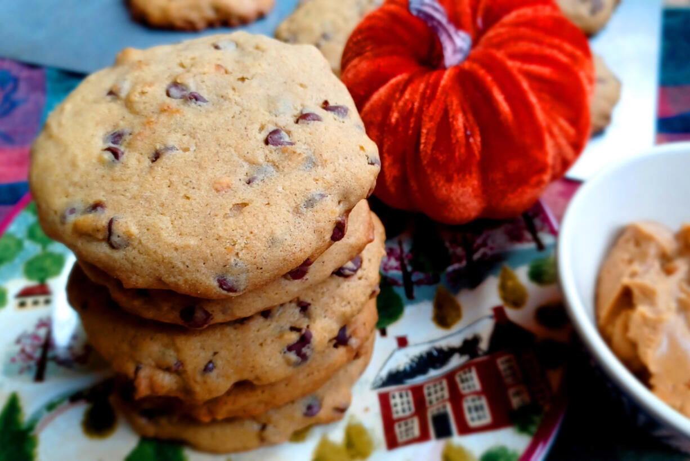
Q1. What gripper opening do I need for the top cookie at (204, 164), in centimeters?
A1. 8 centimeters

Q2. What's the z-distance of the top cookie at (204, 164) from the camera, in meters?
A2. 0.17 meters

